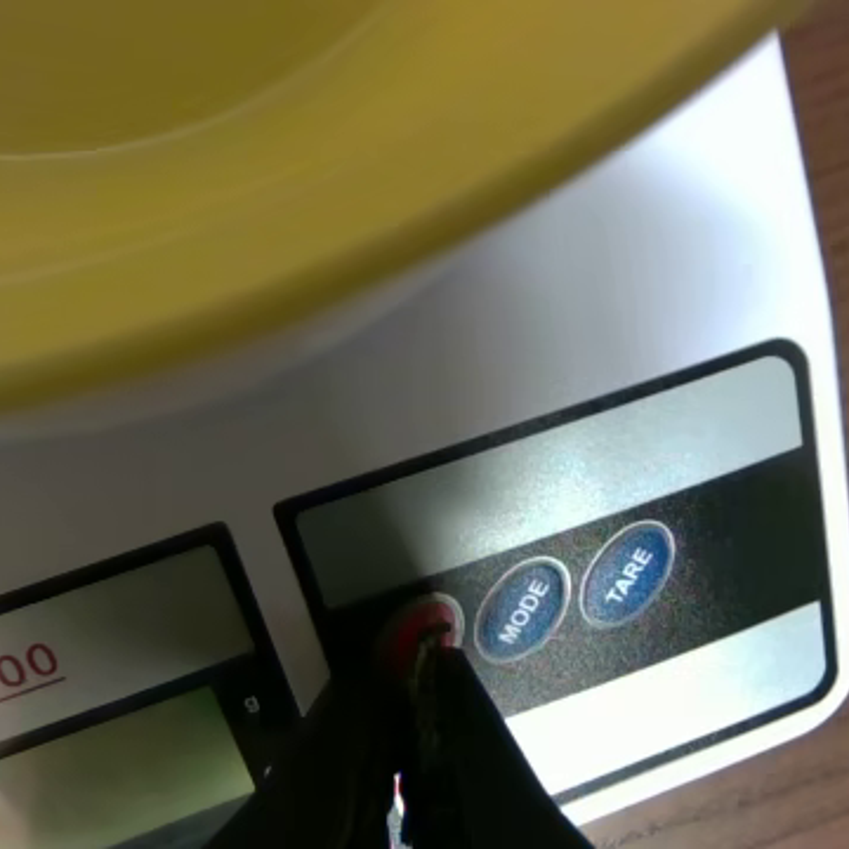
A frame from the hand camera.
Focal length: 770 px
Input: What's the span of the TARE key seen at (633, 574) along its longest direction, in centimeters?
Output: It's about 1.6 cm long.
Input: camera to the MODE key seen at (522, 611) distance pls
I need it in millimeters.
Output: Looks like 97 mm.
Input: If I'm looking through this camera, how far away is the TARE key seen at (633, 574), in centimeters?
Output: Somewhere near 9.8 cm.
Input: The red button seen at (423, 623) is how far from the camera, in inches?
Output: Estimated at 3.7 in.
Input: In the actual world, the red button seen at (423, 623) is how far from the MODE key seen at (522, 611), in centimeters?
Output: approx 1.3 cm
